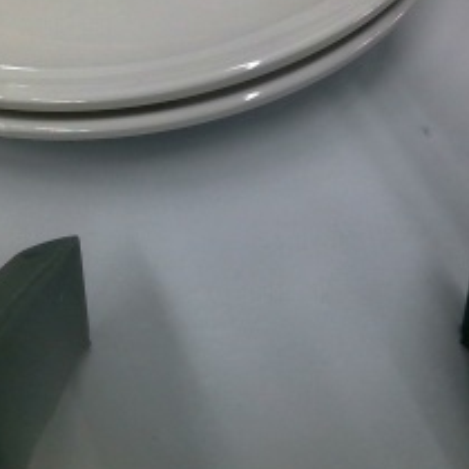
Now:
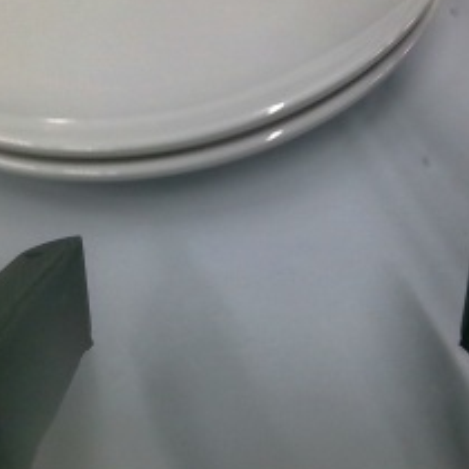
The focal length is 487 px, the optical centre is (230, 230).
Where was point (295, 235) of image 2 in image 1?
[285, 207]
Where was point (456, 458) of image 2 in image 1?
[467, 452]
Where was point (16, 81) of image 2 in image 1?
out of view
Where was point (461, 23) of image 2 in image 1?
out of view
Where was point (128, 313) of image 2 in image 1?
[96, 291]
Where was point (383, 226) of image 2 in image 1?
[381, 198]
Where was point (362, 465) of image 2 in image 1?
[362, 460]
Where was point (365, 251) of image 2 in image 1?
[362, 224]
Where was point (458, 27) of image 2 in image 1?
out of view
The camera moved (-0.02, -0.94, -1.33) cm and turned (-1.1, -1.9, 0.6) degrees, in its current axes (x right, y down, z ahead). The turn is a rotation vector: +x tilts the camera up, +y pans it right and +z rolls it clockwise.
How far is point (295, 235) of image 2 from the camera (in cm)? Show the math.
In image 1: (285, 207)
Lens distortion: small
With the camera's turn undone = (285, 207) rotated by (1.1, 1.9, -0.6) degrees = (301, 197)
Parallax in y = 197 - 235 = -38 px
Pixels from centre = 197 - 230 = -33 px
Depth = (focal length * move down - pixels from centre * move ahead) / parallax = (487 * (-0.94) - (-33) * (-1.33)) / (-38) = (-457.78 - 43.89) / (-38) = -501.67 / (-38) = 13.2 cm
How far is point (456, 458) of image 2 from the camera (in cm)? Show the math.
In image 1: (467, 452)
Lens distortion: small
With the camera's turn undone = (467, 452) rotated by (1.1, 1.9, -0.6) degrees = (487, 442)
Parallax in x = 487 - 456 = 31 px
Pixels from centre = 487 - 230 = 257 px
Depth = (focal length * move right - pixels from centre * move ahead) / parallax = (487 * (-0.02) - 257 * (-1.33)) / 31 = (-9.74 - (-341.81)) / 31 = 332.07 / 31 = 10.7 cm
